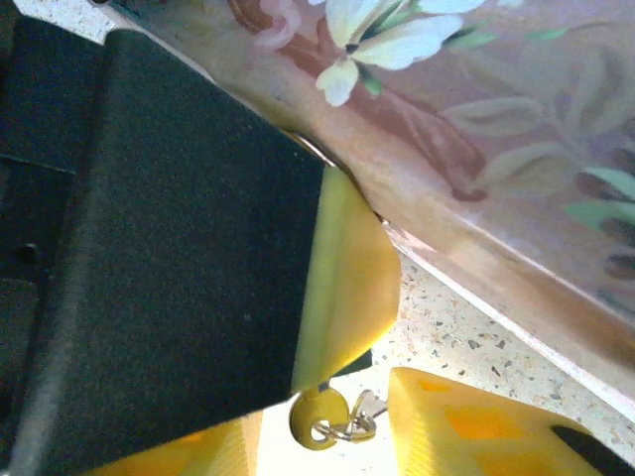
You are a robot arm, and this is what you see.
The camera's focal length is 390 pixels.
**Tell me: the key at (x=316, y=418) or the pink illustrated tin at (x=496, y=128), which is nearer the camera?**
the pink illustrated tin

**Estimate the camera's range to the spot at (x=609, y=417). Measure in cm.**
approx. 13.2 centimetres

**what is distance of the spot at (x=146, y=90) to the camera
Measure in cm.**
approx. 4.9 centimetres

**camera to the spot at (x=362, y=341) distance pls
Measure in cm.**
approx. 6.8 centimetres

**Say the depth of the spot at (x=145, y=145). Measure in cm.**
approx. 4.9 centimetres

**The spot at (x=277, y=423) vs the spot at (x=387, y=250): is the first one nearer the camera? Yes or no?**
no

